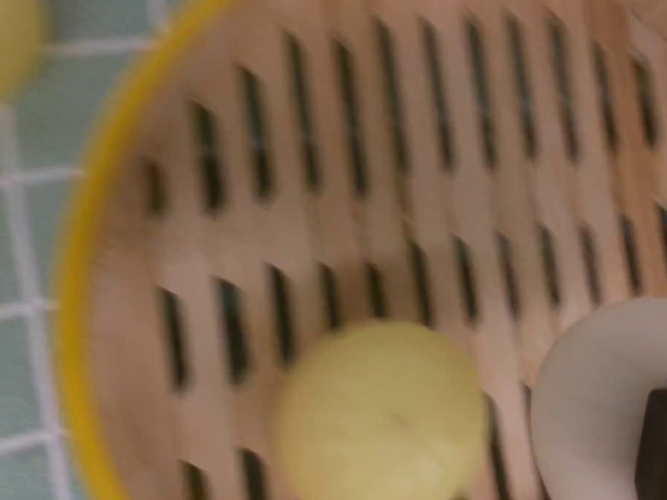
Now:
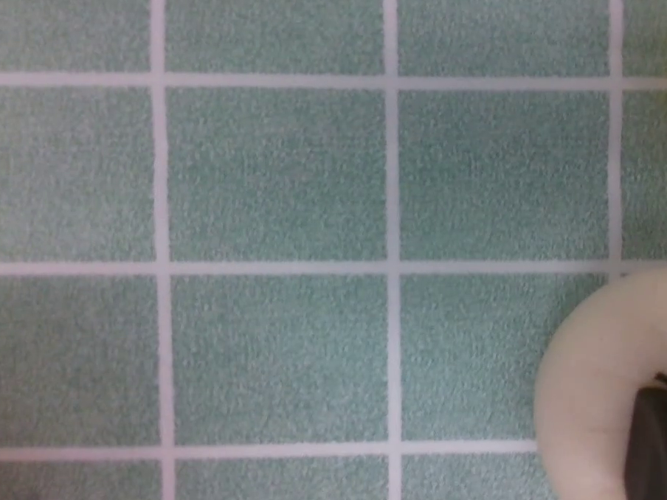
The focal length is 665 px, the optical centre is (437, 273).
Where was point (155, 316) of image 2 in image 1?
out of view
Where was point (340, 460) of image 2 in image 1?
out of view
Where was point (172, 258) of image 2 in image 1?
out of view
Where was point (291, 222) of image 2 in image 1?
out of view
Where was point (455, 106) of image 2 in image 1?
out of view
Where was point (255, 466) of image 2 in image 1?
out of view
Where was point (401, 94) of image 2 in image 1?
out of view
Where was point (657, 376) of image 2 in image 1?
moved
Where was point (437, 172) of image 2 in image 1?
out of view
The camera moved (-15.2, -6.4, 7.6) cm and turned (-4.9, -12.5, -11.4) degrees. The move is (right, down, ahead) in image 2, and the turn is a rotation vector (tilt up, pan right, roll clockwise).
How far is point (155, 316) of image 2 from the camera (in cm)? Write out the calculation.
In image 1: out of view, so can't triangulate
Estimated depth: about 13.6 cm
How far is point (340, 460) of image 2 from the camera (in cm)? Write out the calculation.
In image 1: out of view, so can't triangulate
Estimated depth: about 13.9 cm
